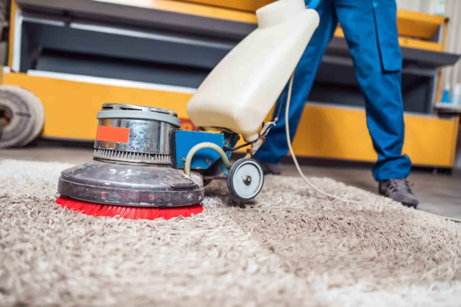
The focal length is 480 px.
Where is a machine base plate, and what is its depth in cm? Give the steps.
Position in the image: (131, 185)
Opposite edges: (59, 180), (203, 189)
Apparent span = √((203 - 59)² + (189 - 180)²) = 144 px
Physical span ≈ 40.8 cm
Depth = focal length × physical span / apparent span = 480 × 40.8 / 144 = 136.0 cm
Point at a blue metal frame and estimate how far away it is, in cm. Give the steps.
Position in the image: (203, 153)
Opposite edges: (174, 151), (236, 142)
Apparent span = √((236 - 174)² + (151 - 142)²) = 63 px
Physical span ≈ 20.6 cm
Depth = focal length × physical span / apparent span = 480 × 20.6 / 63 = 157.0 cm
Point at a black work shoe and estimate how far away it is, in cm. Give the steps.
Position in the image: (398, 191)
Opposite edges: (379, 181), (418, 202)
Apparent span = √((418 - 379)² + (202 - 181)²) = 44 px
Physical span ≈ 18.8 cm
Depth = focal length × physical span / apparent span = 480 × 18.8 / 44 = 205.1 cm
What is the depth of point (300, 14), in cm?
167.0
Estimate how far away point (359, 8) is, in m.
2.07
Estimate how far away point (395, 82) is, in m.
2.08
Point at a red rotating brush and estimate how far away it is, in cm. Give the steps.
Position in the image: (127, 210)
Opposite edges: (56, 202), (201, 212)
Apparent span = √((201 - 56)² + (212 - 202)²) = 145 px
Physical span ≈ 41.5 cm
Depth = focal length × physical span / apparent span = 480 × 41.5 / 145 = 137.4 cm
